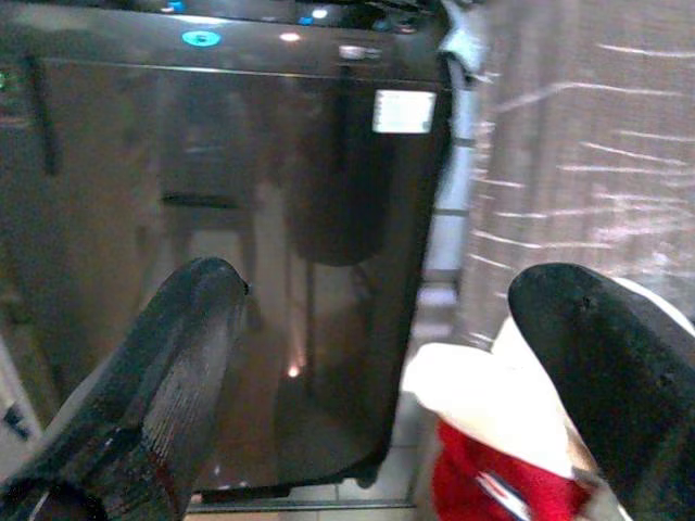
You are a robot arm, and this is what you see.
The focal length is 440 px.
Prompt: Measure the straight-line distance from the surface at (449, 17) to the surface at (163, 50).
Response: Approx. 0.298 m

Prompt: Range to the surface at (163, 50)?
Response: Approx. 0.443 m

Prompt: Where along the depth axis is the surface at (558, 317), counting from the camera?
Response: Approx. 0.085 m

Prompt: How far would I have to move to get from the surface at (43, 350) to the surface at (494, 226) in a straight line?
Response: Approx. 0.628 m

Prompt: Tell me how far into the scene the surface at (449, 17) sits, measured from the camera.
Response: Approx. 0.464 m

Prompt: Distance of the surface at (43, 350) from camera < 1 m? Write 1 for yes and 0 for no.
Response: 1

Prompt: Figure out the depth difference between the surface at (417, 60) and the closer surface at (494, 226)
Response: Approx. 0.204 m

